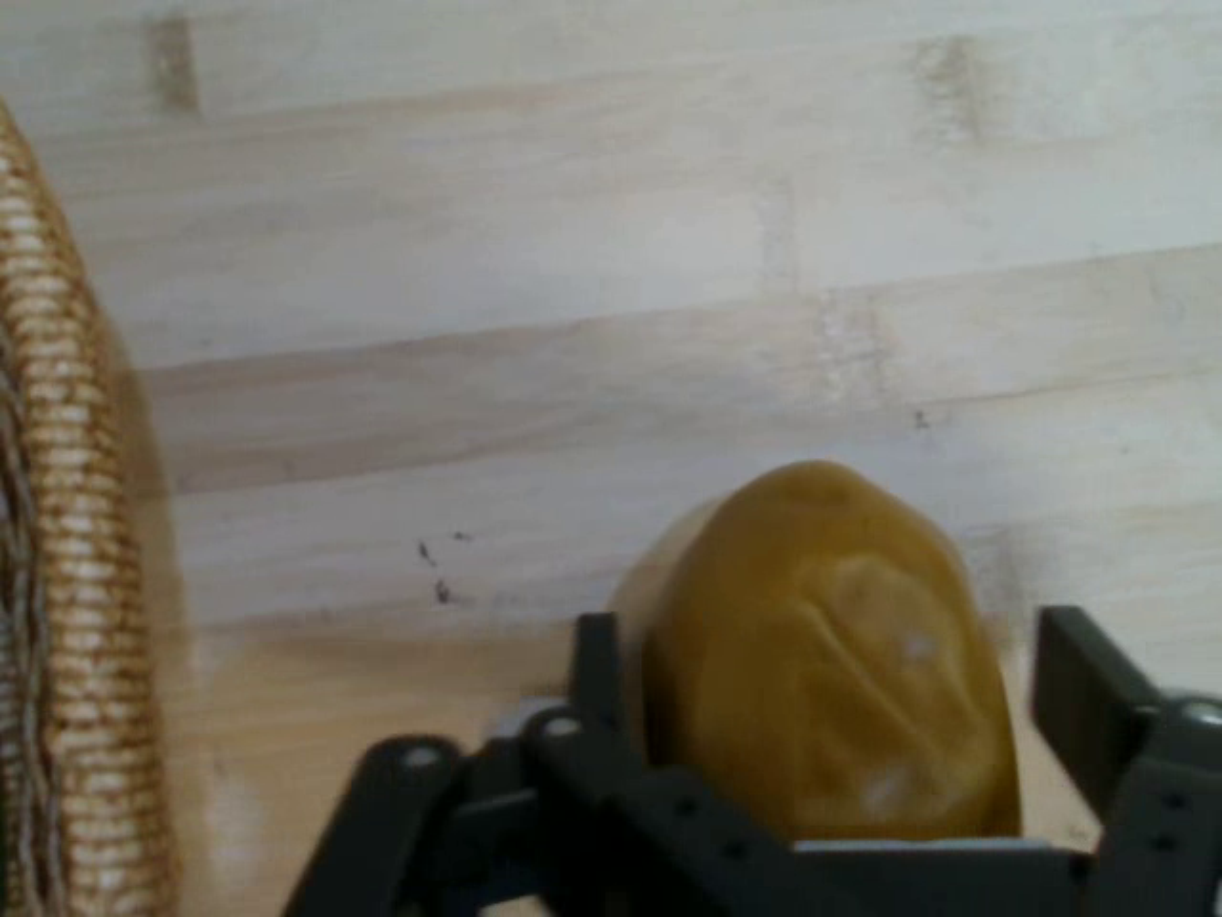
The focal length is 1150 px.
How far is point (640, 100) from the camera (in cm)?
22.8
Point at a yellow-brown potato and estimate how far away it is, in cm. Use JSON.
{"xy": [825, 679], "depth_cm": 15.9}
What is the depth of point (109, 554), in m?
0.138
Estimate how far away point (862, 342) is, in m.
0.222
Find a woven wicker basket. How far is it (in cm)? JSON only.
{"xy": [86, 826], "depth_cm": 13.2}
